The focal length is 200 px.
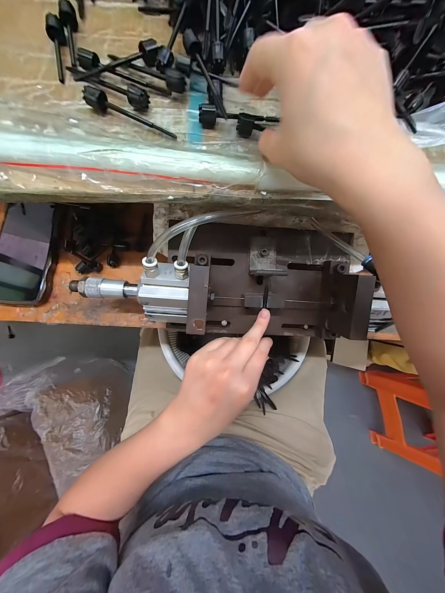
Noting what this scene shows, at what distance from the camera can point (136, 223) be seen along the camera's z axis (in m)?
0.320

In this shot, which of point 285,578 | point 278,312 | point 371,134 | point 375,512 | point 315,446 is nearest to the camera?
point 371,134

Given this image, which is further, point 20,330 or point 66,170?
point 20,330

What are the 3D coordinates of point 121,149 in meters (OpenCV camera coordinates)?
(-0.084, -0.123, 0.169)

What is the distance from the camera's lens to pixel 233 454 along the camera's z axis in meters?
0.318

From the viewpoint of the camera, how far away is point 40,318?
11.28 inches

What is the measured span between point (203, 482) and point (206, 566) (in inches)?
4.47

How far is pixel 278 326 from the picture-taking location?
0.287 m

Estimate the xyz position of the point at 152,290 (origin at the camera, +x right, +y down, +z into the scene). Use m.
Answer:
(-0.073, -0.006, 0.213)

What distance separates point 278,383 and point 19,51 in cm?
60.6

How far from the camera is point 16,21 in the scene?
206 millimetres

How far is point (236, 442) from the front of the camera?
0.345 meters

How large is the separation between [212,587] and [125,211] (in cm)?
42.3

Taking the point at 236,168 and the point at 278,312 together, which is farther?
the point at 278,312

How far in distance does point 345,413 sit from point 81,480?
3.993ft

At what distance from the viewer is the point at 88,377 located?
25.34 inches

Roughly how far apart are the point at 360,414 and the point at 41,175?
1368 mm

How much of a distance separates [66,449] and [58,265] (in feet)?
1.578

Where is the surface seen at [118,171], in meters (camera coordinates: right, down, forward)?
(-0.090, -0.108, 0.175)

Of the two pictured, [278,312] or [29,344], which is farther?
[29,344]

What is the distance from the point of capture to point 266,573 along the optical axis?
0.567 ft

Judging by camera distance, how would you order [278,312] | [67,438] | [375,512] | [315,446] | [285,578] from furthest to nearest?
1. [375,512]
2. [67,438]
3. [315,446]
4. [278,312]
5. [285,578]

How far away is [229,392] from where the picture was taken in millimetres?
177
